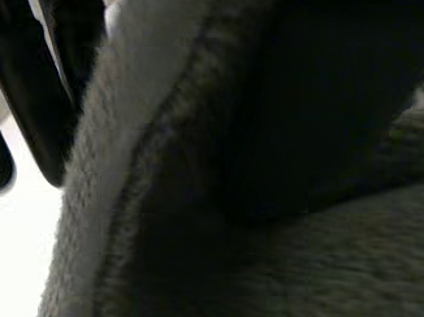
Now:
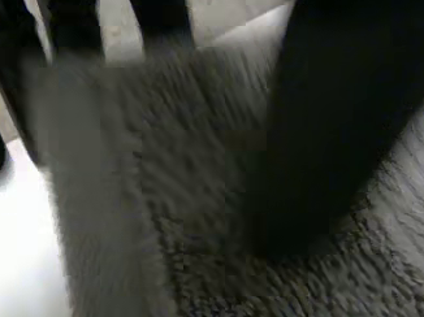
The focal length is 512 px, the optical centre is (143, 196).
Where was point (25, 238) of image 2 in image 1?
[13, 210]
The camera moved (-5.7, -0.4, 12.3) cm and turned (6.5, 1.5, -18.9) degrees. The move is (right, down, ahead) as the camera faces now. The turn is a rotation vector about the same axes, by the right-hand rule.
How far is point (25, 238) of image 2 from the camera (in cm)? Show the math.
In image 1: (13, 210)
Lens distortion: small
Corrected for the turn = (13, 210) rotated by (-6.5, -1.5, 18.9) degrees = (-9, 222)
Shift in x = -9 - 25 = -34 px
Pixels from centre = -9 - 143 = -152 px
Depth = (focal length × move right - pixels from centre × move ahead) / shift = (512 × (-5.7) - (-152) × 12.3) / (-34) = (-2918.4 - (-1869.6)) / (-34) = -1048.8 / (-34) = 30.8 cm
